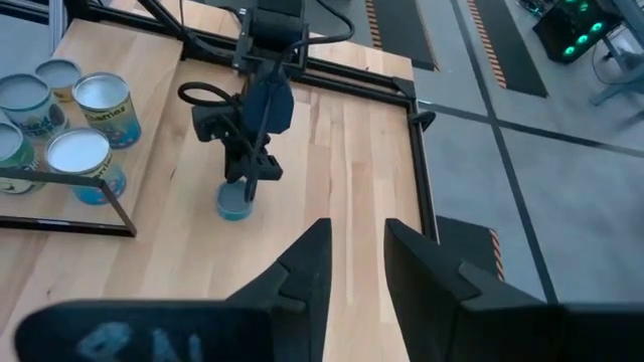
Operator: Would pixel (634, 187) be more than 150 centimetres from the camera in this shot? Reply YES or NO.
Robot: YES
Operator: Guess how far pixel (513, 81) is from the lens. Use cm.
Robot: 262.9 centimetres
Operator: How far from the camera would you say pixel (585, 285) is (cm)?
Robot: 181.4 centimetres
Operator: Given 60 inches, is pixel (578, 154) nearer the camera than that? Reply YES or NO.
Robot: NO
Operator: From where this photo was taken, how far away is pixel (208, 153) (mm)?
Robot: 610 millimetres
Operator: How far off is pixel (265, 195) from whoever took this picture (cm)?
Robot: 59.9 centimetres
